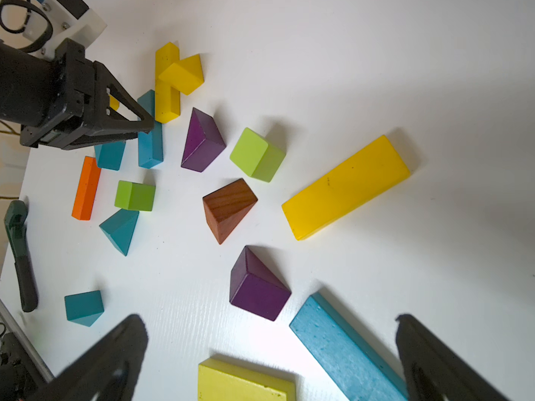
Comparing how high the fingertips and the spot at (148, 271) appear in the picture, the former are lower.
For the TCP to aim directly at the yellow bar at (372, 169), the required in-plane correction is 0.070m to the right and 0.021m up.
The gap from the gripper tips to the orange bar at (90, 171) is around 0.388m.
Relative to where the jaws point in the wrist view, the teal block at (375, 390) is 0.084m down.
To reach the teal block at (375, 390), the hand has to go right.
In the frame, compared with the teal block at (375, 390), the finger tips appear higher.
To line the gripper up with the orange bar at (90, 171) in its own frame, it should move 0.262m to the left and 0.060m down.
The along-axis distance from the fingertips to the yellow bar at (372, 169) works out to 0.096m.
